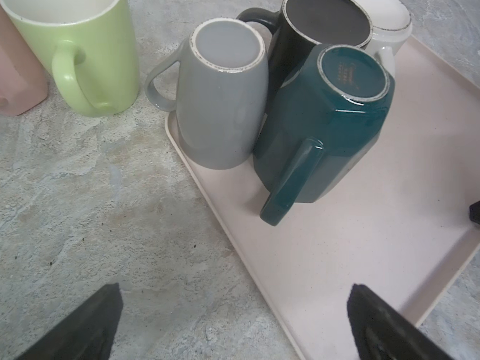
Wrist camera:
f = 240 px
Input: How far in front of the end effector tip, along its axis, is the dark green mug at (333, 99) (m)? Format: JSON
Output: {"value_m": 0.079}
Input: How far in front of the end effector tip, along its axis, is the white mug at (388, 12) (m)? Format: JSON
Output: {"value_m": 0.217}
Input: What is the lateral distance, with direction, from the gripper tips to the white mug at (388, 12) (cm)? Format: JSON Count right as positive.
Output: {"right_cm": 16.0}
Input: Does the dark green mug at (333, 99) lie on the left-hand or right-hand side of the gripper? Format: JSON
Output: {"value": "right"}
